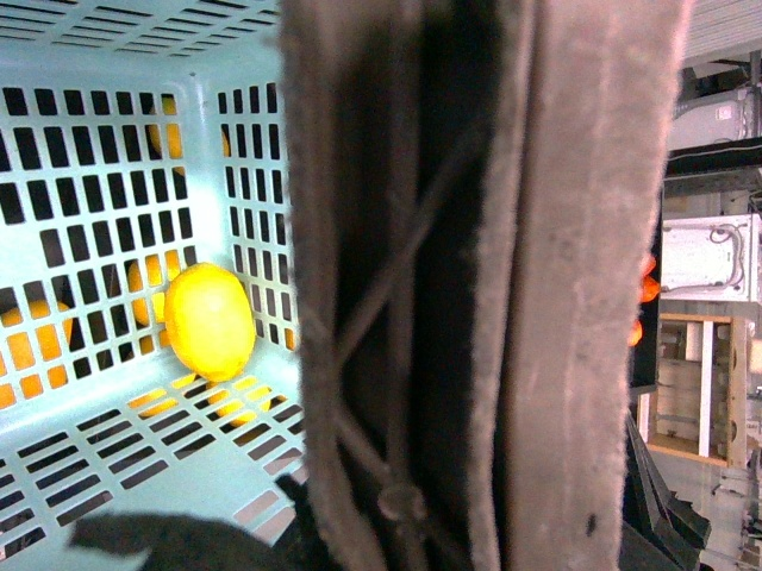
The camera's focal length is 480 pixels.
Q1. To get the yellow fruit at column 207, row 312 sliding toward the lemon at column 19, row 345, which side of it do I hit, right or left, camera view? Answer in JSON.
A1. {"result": "right"}

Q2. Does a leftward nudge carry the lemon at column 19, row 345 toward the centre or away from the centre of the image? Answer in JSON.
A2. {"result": "away from the centre"}

